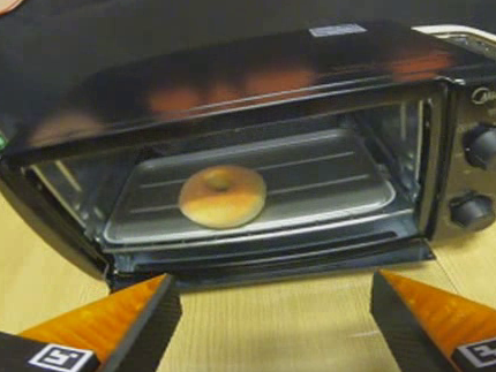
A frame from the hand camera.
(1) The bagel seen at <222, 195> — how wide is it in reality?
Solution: 2.7 inches
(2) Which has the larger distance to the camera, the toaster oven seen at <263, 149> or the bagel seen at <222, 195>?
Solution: the toaster oven
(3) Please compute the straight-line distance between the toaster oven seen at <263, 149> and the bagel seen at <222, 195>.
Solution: 4.8 inches
